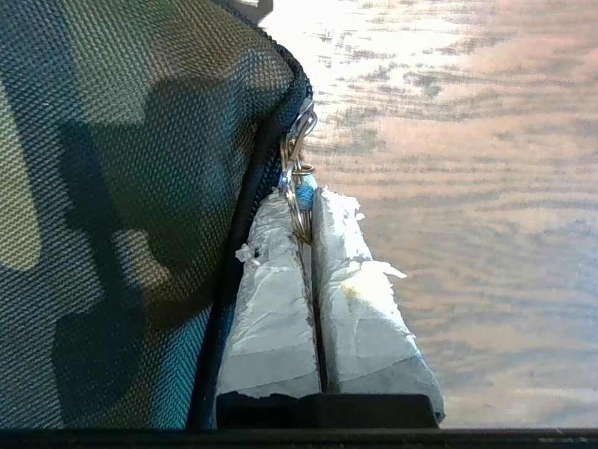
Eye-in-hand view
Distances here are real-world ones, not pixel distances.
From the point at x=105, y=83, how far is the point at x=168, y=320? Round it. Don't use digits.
Twelve centimetres
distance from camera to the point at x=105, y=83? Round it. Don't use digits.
Seventeen centimetres
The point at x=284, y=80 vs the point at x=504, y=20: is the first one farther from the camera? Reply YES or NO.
NO
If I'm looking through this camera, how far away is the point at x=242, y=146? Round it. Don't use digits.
Nineteen centimetres
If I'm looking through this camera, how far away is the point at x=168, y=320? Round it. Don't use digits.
Twenty centimetres
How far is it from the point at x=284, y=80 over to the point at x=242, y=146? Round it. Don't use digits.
Four centimetres
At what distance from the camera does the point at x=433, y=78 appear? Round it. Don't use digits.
Twenty-six centimetres
